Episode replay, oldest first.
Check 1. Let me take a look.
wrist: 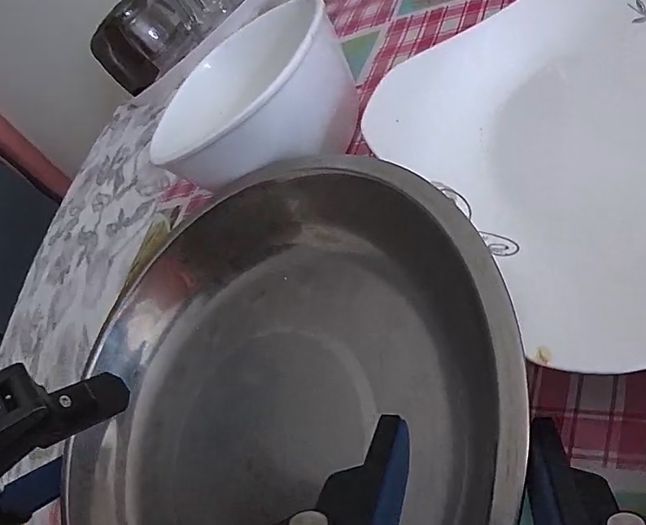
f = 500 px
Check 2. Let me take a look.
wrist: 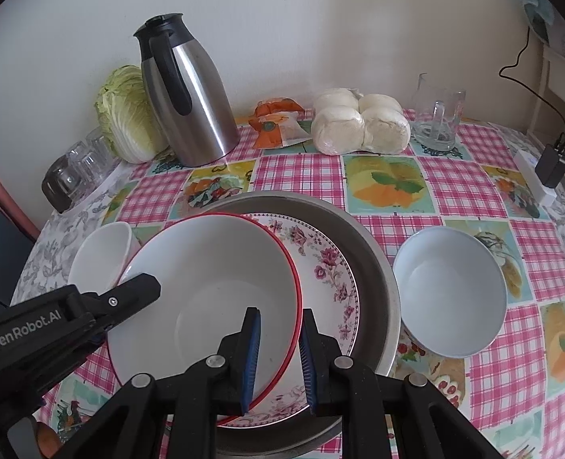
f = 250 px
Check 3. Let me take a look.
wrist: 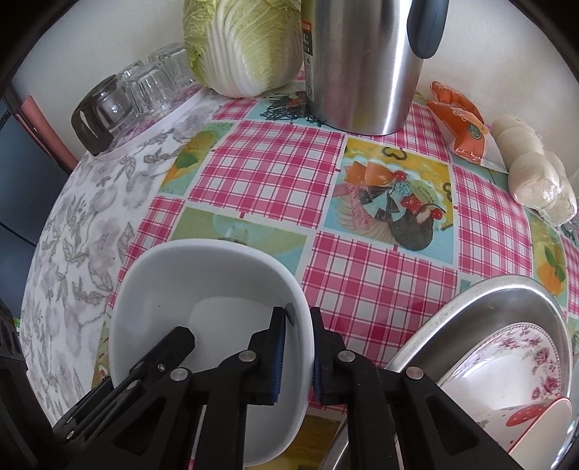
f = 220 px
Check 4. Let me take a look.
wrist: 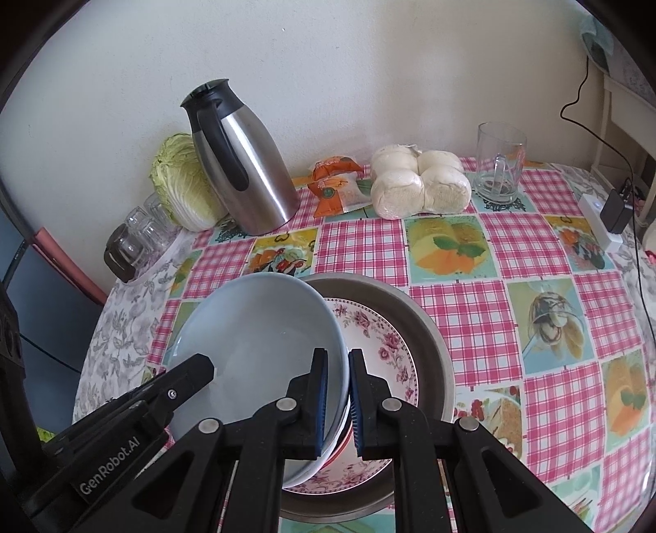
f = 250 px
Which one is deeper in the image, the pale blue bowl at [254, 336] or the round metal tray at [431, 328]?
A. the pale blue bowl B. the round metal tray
B
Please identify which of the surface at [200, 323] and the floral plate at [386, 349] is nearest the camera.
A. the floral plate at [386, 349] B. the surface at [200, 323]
B
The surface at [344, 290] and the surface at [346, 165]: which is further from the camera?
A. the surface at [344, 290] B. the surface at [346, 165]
B
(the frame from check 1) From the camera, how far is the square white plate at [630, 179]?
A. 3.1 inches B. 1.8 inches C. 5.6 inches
C
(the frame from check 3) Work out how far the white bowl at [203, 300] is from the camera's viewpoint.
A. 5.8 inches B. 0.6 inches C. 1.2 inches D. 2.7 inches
A
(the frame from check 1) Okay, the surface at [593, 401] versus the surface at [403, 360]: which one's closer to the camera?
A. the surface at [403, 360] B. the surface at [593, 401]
B
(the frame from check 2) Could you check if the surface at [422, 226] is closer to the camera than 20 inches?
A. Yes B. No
A
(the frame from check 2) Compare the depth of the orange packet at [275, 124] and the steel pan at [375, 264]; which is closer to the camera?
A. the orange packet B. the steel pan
B
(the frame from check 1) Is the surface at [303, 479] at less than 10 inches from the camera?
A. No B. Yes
B
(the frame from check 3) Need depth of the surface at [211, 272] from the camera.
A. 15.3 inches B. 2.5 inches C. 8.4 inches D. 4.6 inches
D
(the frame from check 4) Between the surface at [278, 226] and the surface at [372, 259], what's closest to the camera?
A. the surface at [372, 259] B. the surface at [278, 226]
A
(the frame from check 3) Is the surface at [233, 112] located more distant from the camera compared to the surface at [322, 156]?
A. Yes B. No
A
